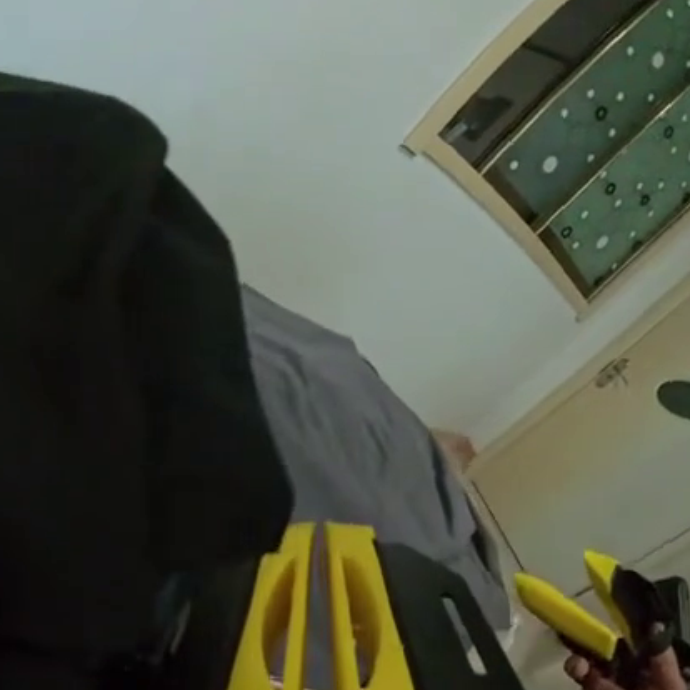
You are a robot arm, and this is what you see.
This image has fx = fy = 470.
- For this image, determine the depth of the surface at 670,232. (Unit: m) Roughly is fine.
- I'd say 2.40 m.
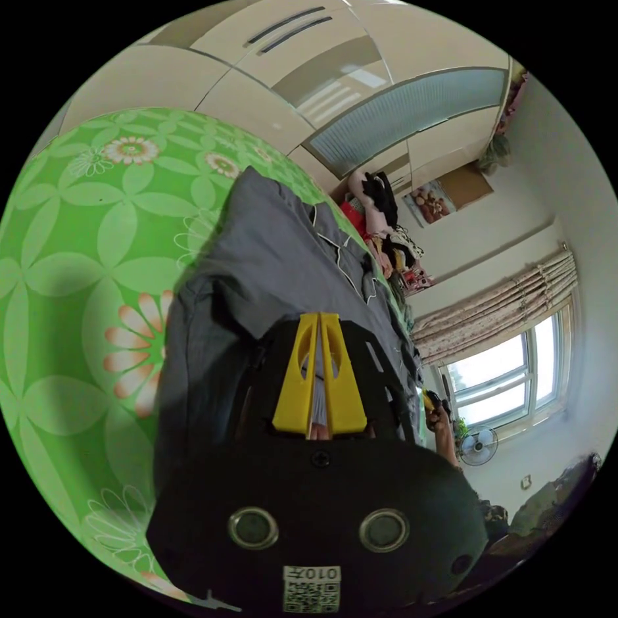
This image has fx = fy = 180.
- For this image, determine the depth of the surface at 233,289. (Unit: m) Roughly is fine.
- I'd say 0.14 m.
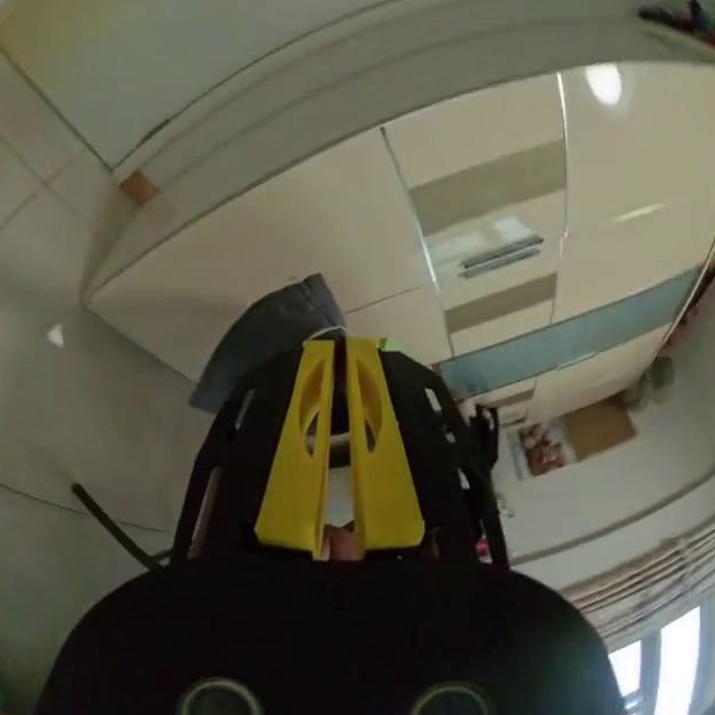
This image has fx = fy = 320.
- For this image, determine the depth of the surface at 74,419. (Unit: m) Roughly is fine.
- I'd say 0.79 m.
